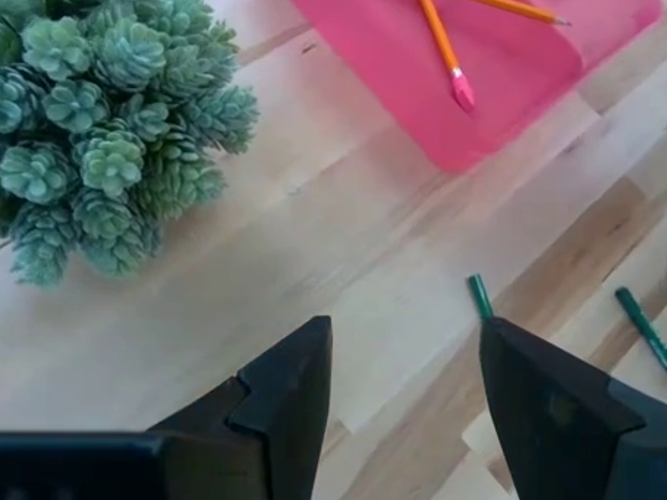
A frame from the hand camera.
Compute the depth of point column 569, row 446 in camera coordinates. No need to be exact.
7 cm.
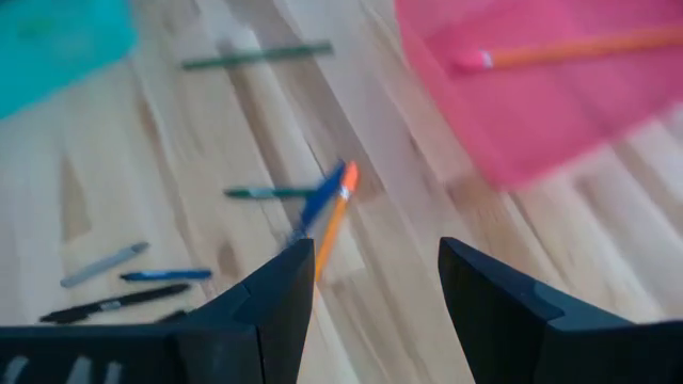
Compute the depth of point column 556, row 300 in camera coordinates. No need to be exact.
7 cm.
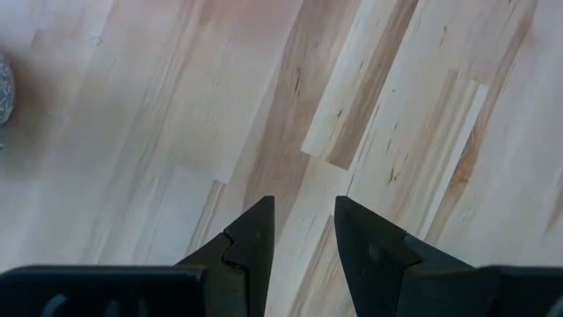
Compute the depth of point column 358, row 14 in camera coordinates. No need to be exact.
23 cm.
